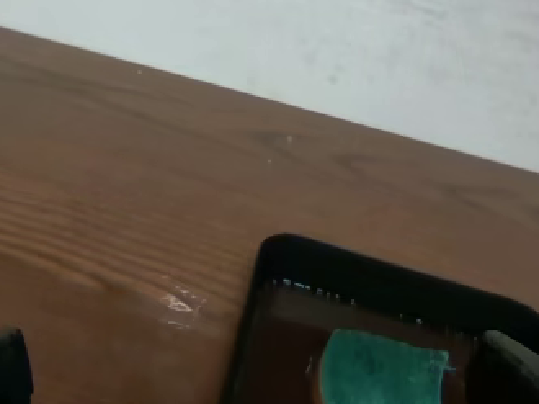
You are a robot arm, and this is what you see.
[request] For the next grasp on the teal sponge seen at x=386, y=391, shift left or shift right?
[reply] To line up with the teal sponge seen at x=386, y=391, the gripper must shift right.
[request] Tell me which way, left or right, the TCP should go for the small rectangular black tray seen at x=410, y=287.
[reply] Relative to my fingers, the small rectangular black tray seen at x=410, y=287 is on my right.
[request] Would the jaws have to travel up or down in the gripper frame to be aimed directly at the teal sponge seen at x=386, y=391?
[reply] In the gripper frame, pointing straight at the teal sponge seen at x=386, y=391 requires the gripper to move down.
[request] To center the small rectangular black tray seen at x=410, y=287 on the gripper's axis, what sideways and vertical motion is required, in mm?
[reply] To line the gripper up with the small rectangular black tray seen at x=410, y=287 in its own frame, it should move 102 millimetres right and 143 millimetres down.
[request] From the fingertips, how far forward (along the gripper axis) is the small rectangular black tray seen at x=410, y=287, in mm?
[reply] The fingertips would come level with the small rectangular black tray seen at x=410, y=287 after a forward move of 202 millimetres.
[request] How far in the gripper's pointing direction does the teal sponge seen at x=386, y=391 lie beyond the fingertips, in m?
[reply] In the gripper's forward direction, the gap from the tips to the teal sponge seen at x=386, y=391 measures 0.123 metres.
